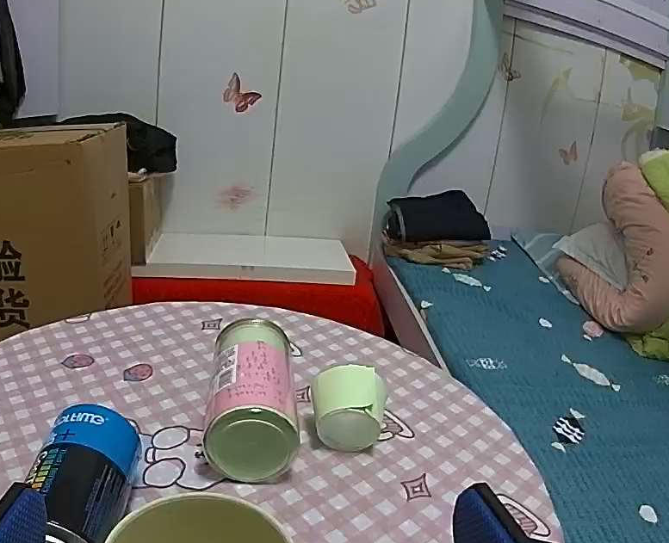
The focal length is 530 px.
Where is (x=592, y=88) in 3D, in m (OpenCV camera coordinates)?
(1.002, -0.718, 1.774)

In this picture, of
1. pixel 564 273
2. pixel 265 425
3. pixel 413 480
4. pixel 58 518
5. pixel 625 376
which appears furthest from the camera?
pixel 564 273

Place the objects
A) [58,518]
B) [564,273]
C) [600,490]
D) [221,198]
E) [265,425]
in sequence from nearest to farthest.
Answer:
1. [58,518]
2. [265,425]
3. [600,490]
4. [564,273]
5. [221,198]

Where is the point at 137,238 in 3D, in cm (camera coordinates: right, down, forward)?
(-56.5, -10.4, 145.9)

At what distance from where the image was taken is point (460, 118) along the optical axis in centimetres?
175.2

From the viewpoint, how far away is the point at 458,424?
1.488ft

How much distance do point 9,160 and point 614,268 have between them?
1612 millimetres

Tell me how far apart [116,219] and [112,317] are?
0.731m

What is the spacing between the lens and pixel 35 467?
0.256 m

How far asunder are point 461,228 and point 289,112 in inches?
26.39

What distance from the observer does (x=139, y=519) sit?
191mm

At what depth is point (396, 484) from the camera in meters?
0.372

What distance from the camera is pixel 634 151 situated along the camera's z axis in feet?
6.195

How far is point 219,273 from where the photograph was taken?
1.546 metres

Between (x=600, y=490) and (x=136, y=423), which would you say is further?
(x=600, y=490)

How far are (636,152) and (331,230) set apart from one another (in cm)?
131.4

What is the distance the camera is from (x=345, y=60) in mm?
1668

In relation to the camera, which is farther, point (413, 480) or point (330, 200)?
point (330, 200)

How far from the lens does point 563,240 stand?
1.647 meters

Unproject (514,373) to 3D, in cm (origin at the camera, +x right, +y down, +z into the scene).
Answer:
(40.4, 21.4, 111.3)

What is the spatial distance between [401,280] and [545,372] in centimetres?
55.7

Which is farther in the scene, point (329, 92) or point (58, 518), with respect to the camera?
point (329, 92)

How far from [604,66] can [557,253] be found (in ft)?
2.583
